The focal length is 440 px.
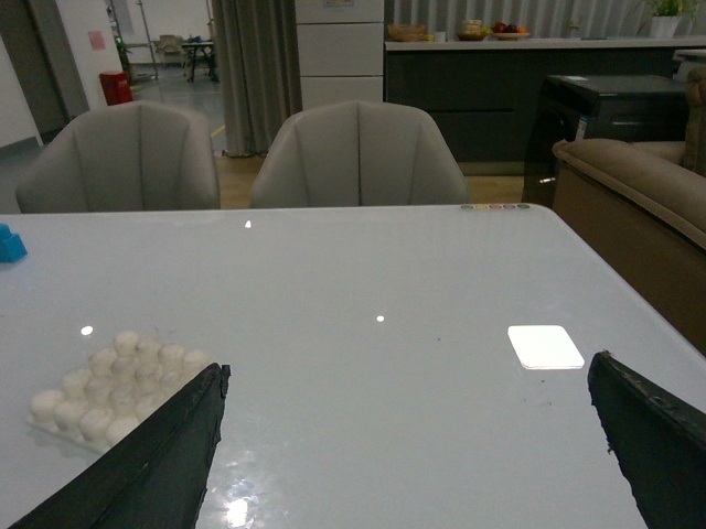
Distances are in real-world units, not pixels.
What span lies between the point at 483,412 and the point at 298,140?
75.5 centimetres

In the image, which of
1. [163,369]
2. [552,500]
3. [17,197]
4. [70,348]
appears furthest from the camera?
[17,197]

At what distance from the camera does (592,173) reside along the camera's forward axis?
1.459 m

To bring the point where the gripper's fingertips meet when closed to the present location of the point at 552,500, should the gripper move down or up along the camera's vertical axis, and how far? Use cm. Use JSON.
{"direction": "down", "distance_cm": 16.3}

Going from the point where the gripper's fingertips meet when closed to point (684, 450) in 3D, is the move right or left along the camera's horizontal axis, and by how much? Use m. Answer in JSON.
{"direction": "right", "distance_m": 0.048}

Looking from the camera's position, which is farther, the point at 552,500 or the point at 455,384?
the point at 455,384

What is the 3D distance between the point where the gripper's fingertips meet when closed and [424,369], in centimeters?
39.7

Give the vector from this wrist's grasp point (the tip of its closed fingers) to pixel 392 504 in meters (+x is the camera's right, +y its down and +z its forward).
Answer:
(0.023, 0.165, 0.248)

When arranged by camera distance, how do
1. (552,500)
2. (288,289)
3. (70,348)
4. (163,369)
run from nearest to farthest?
1. (552,500)
2. (163,369)
3. (70,348)
4. (288,289)

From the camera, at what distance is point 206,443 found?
0.089m

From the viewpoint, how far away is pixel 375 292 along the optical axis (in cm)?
62.1

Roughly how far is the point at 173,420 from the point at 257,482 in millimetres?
325

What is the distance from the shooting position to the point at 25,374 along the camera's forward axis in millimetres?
479

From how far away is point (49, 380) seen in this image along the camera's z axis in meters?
0.468

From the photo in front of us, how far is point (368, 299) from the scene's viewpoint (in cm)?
60.4

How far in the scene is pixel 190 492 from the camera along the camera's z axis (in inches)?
3.27

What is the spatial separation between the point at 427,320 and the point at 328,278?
0.171 m

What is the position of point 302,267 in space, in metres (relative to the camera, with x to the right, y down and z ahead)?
(-0.080, -0.004, 0.689)

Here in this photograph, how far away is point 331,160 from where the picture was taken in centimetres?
99.4

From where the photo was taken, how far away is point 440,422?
1.371 ft

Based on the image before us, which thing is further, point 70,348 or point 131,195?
point 131,195

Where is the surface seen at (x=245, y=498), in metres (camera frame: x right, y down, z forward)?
(-0.087, 0.184, 0.351)

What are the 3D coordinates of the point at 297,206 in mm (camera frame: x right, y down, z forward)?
(-127, -141, 983)

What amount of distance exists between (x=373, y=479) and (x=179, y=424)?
327 millimetres

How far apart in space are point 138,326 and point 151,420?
20.95 inches

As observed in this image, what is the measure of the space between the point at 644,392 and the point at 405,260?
622mm
